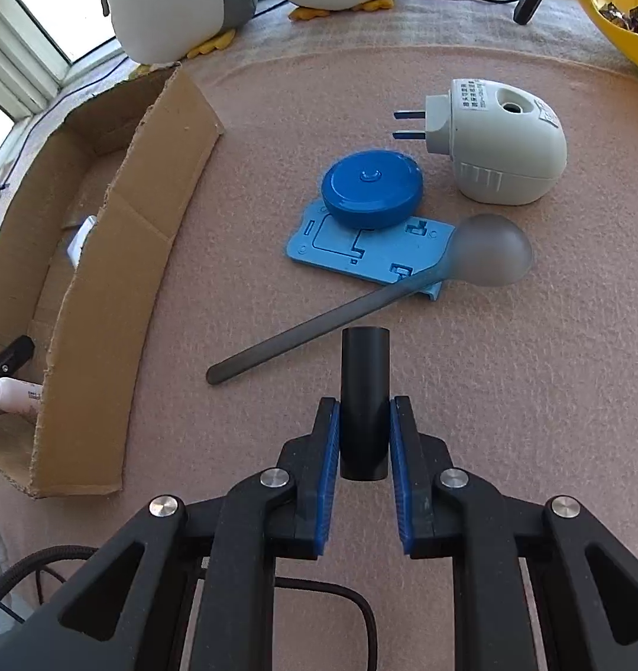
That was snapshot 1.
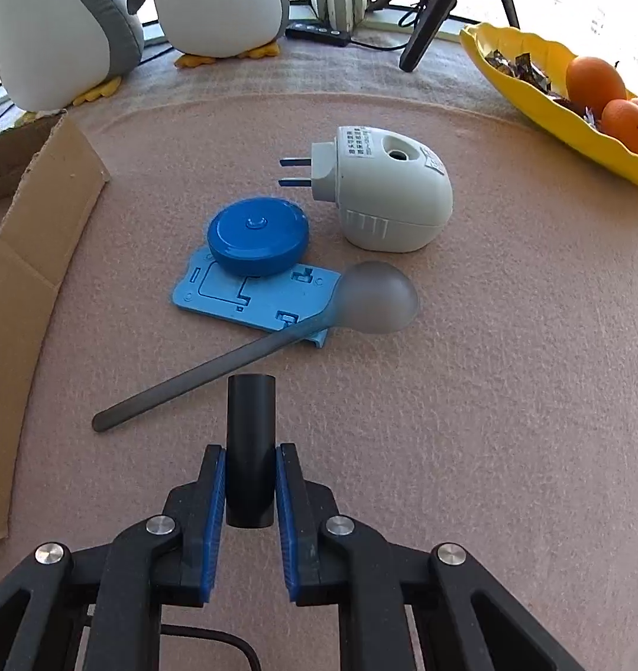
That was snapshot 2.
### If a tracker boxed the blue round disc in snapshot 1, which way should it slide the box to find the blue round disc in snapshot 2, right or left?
left

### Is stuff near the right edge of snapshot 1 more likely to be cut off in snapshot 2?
no

